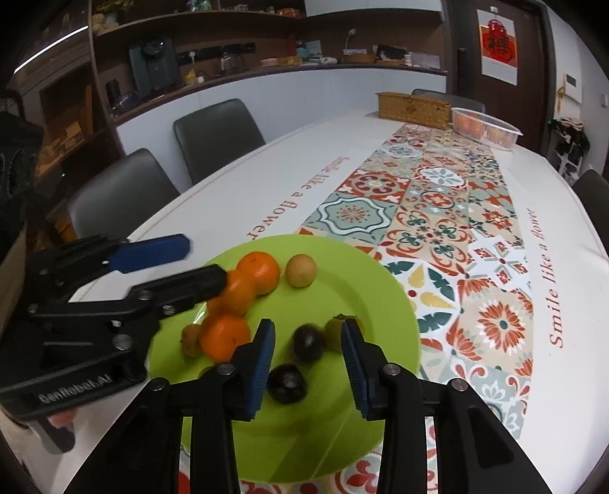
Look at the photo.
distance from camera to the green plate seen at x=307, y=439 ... 11.7 cm
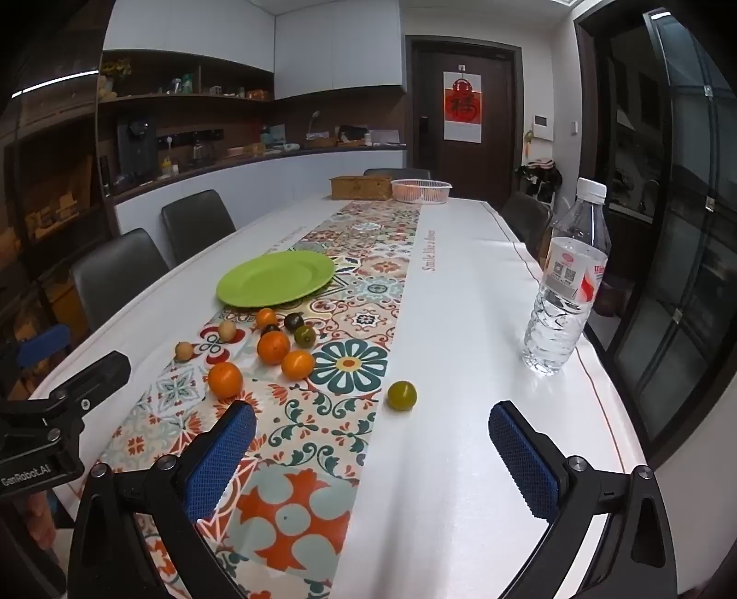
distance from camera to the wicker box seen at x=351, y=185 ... 113.8 cm
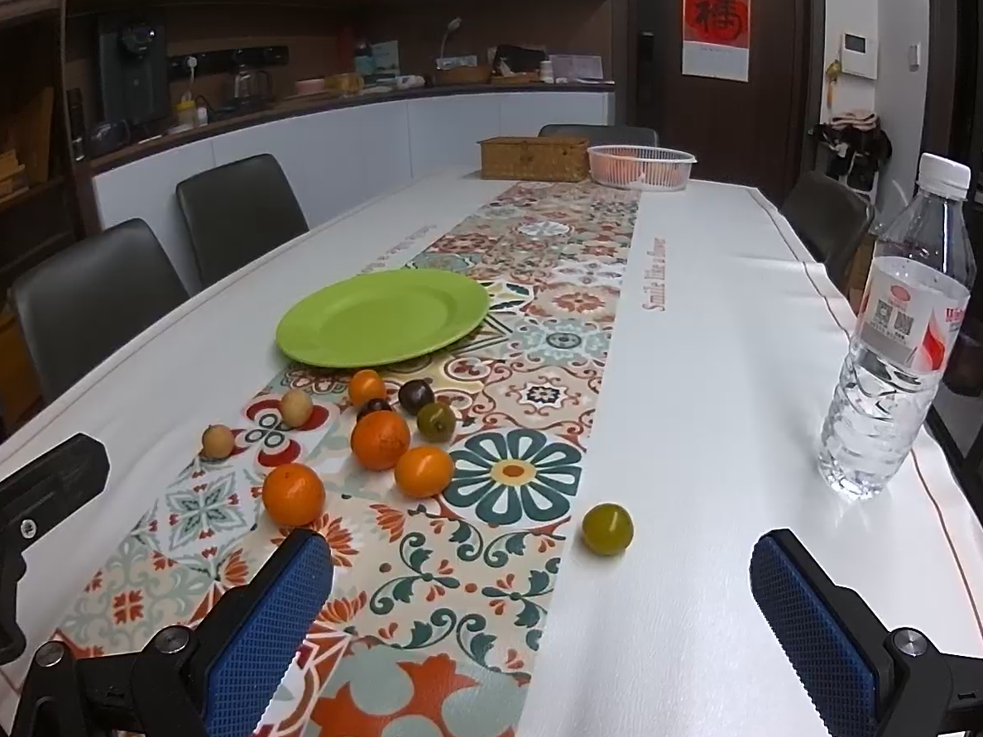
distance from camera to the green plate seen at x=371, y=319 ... 51.5 cm
